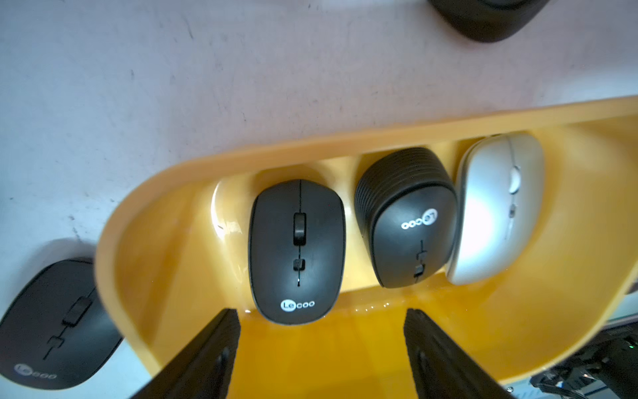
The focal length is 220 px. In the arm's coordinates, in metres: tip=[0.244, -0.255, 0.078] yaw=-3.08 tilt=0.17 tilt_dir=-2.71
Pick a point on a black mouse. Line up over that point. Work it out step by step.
Black mouse: at (296, 252)
Spot straight below the gripper: (309, 263)
Gap right in the image ≈ -0.008 m
Gap up in the image ≈ 0.006 m
Image right, in the arm's axes = (cos(yaw), sin(yaw)) = (cos(-3.08), sin(-3.08)) = (-0.998, -0.062)
Image up, in the arm's axes = (-sin(yaw), cos(yaw)) = (0.062, -0.998)
Move = gap right · image right + gap up · image up = -0.008 · (-0.998, -0.062) + 0.006 · (0.062, -0.998) = (0.008, -0.005) m
New position = tip + move = (0.244, -0.255) + (0.008, -0.005) = (0.252, -0.260) m
Distance to move = √(0.008² + (-0.005)²) = 0.009 m
Lined up before moving (within 0.02 m)? 0.009 < 0.02, so yes
